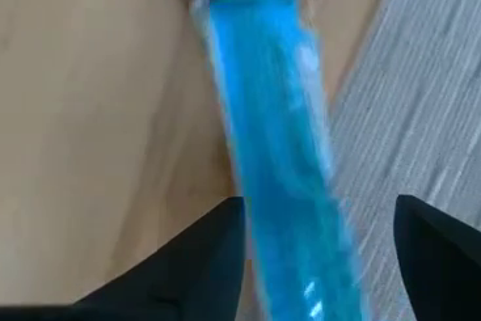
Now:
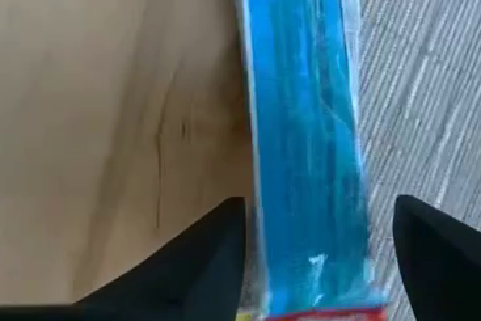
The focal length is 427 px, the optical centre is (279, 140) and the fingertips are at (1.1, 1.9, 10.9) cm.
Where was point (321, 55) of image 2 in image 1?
[291, 129]
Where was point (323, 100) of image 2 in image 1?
[298, 168]
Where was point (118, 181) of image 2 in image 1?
[134, 230]
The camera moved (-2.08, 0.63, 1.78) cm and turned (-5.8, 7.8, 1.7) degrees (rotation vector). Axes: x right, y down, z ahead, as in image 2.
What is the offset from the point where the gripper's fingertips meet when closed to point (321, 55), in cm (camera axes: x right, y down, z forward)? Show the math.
Same point in image 1: (291, 129)
Lens distortion: small
Without the rotation = (291, 129) rotated by (5.8, -7.8, -1.7) degrees = (232, 86)
Shift in x = 232 - 321 = -89 px
Pixels from centre = 232 - 279 = -47 px
Depth = (focal length × move right - pixels from centre × move ahead) / shift = (427 × (-2.08) - (-47) × 1.78) / (-89) = (-888.16 - (-83.66)) / (-89) = -804.5 / (-89) = 9.0 cm
Right of the camera = (x - centre x) × depth / focal length = (321 - 279) × 9.0 / 427 = 0.9 cm
Down from the camera = (y - centre y) × depth / focal length = (55 - 140) × 9.0 / 427 = -1.8 cm
From the fingertips = (right, down, depth) - fingertips = (0.9, -1.8, 9.0) - (1.1, 1.9, 10.9) = (-0.2, -3.7, -1.9) cm
Would the fingertips close on that exact spot? no
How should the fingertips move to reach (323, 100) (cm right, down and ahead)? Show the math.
Same point in image 1: (298, 168)
Lens distortion: small
Without the rotation = (298, 168) rotated by (5.8, -7.8, -1.7) degrees = (240, 125)
Shift in x = 240 - 323 = -83 px
Pixels from centre = 240 - 279 = -39 px
Depth = (focal length × move right - pixels from centre × move ahead) / shift = (427 × (-2.08) - (-39) × 1.78) / (-83) = (-888.16 - (-69.42)) / (-83) = -818.74 / (-83) = 9.9 cm
Right of the camera = (x - centre x) × depth / focal length = (323 - 279) × 9.9 / 427 = 1.0 cm
Down from the camera = (y - centre y) × depth / focal length = (100 - 140) × 9.9 / 427 = -0.9 cm
From the fingertips = (right, down, depth) - fingertips = (1.0, -0.9, 9.9) - (1.1, 1.9, 10.9) = (-0.1, -2.8, -1.0) cm
Would the fingertips close on that exact spot? no
